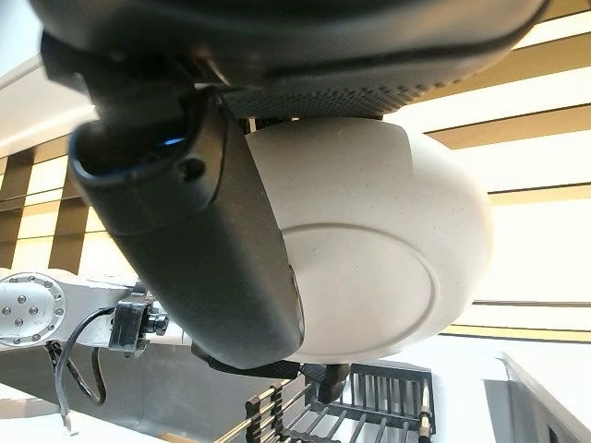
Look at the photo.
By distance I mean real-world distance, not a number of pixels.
[request] I want to know how far pixel x=270, y=200 is from pixel x=473, y=22.
[reply] 6.5 centimeters
[request] does pixel x=172, y=161 sit closer to the lens than pixel x=315, y=341 does
True or false?
[reply] true
[request] Determine whether pixel x=270, y=200 is located at a distance greater than 4 centimeters from the camera. True or false?
[reply] true
[request] Find the real distance, not the image one, between pixel x=242, y=103 and pixel x=315, y=341.
[reply] 10.8 centimeters
[request] Length of the straight line joining pixel x=299, y=202 and pixel x=172, y=161?
[reply] 5.0 centimeters
[request] Depth reading at pixel x=299, y=202?
[reply] 9.2 centimeters
